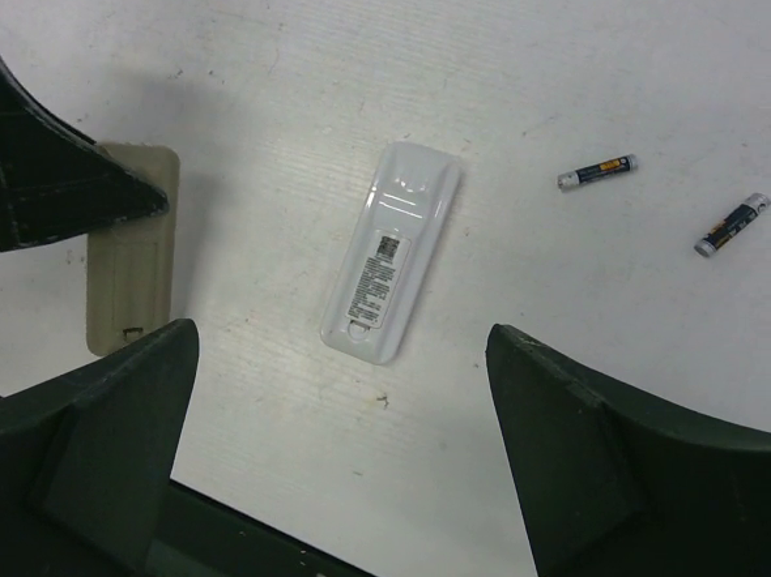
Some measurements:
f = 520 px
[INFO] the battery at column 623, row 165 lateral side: right
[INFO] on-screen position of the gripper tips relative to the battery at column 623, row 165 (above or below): below
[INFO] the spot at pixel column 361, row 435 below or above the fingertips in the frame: below
